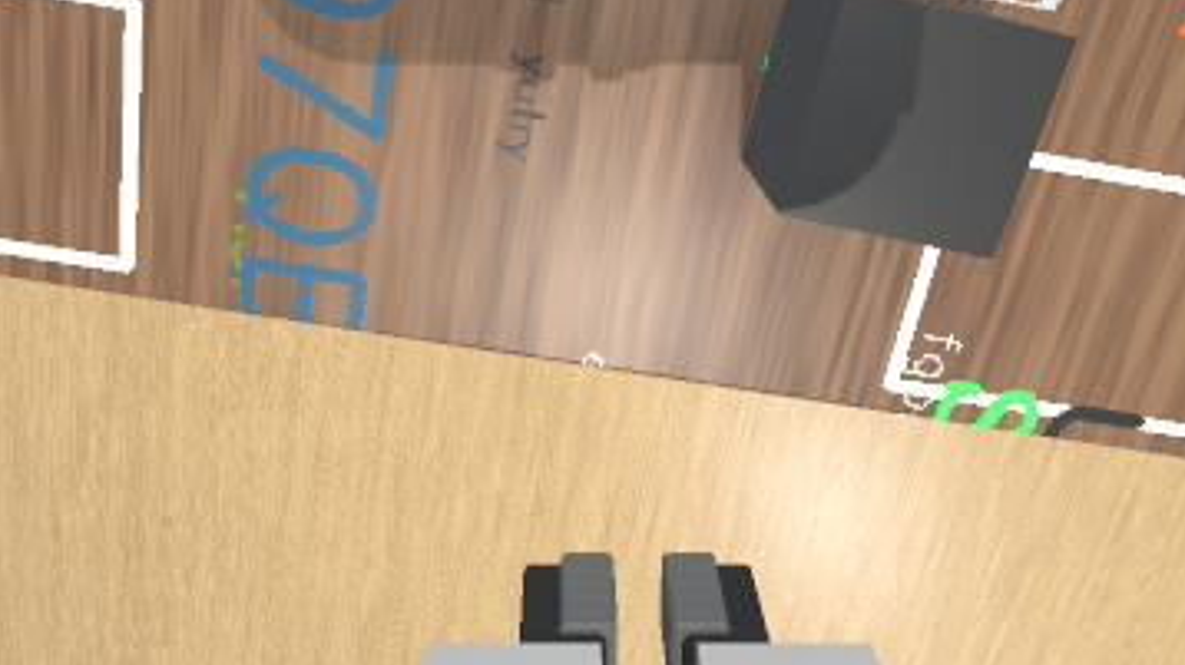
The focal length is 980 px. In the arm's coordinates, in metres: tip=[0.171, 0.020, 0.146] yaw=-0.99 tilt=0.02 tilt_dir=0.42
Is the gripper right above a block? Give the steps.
Block: at (901, 114)
Where the gripper would land: (604, 279)
Offset right in the image ≈ 0.057 m
Offset up in the image ≈ 0.054 m
Image right, in the arm's axes = (cos(yaw), sin(yaw)) = (cos(-0.99), sin(-0.99)) = (0.549, -0.836)
Image up, in the arm's axes = (-sin(yaw), cos(yaw)) = (0.836, 0.549)
Move = offset right × image right + offset up × image up = 0.057 × (0.549, -0.836) + 0.054 × (0.836, 0.549) = (0.076, -0.018) m
Target = tip + move = (0.171, 0.020) + (0.076, -0.018) = (0.247, 0.002) m
Distance to move = √(0.076² + (-0.018)²) = 0.078 m
Lined up (within 0.02 m)? 0.078 ≥ 0.02, so no
